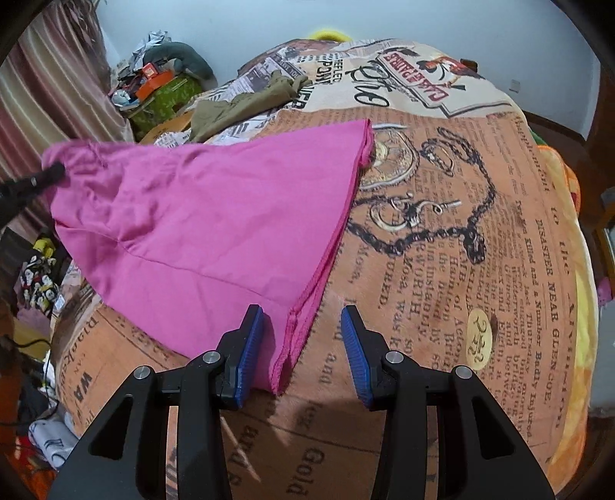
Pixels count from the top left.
Depth of the point at <238, 95> minus depth of the point at <229, 338>? Answer in centimetres.
40.6
For the log: distance between the point at <419, 336> and the point at <238, 95>? Answer in centimetres.
63.2
I'd like the distance from the camera to the point at <383, 233>. Answer in centimetres.
15.6
Depth reading at the point at <425, 115>? Answer in centimetres.
27.6
